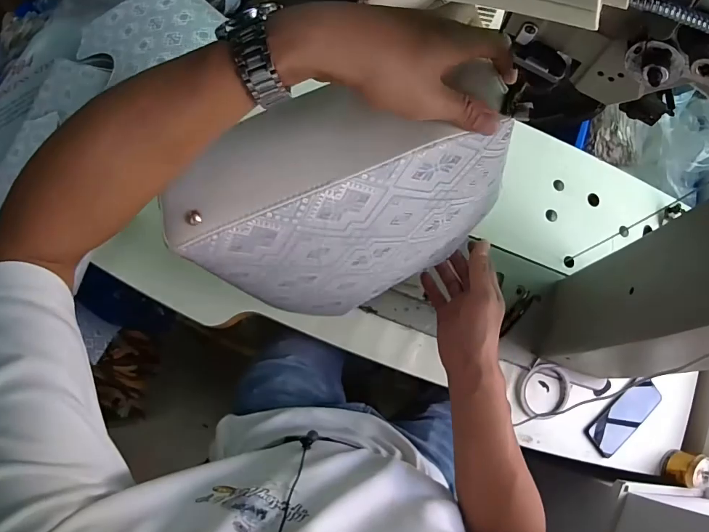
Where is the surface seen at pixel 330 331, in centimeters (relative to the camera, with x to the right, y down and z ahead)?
(-3.9, 10.4, 70.6)

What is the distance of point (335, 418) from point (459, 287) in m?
0.257

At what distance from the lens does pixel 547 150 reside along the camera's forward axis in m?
0.782

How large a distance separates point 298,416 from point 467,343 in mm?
284

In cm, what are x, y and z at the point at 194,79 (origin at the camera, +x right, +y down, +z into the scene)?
(-8.4, -9.2, 20.3)

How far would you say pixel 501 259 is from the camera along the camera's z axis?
0.742 metres

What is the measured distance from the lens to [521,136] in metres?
0.788

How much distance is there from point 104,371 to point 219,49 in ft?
4.199

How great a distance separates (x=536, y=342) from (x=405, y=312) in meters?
0.228

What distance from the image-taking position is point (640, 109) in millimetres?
247

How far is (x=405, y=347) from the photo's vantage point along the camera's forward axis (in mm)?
694

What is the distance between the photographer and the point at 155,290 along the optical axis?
3.876 ft

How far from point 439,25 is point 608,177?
71.8 cm

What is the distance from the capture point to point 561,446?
657 millimetres

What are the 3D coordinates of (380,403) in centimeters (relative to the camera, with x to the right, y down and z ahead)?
(6.9, 39.5, 124.9)

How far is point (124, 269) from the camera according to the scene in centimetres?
112.3

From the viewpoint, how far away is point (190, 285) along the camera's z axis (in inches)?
47.69
